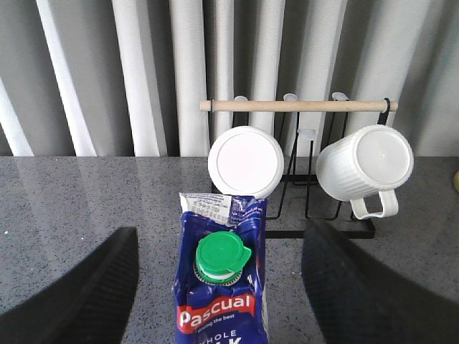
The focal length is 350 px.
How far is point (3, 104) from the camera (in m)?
0.583
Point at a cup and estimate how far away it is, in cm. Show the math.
Location: (370, 161)
Opposite edges: (331, 196), (412, 153)
Span in the image = sqrt((412 - 331)**2 + (196 - 153)**2) = 92 px
Real span ~ 10.9 cm
Depth = focal length * real span / span in the image = 350 * 10.9 / 92 = 41.5 cm
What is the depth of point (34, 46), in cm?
56.6
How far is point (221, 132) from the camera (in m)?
0.612
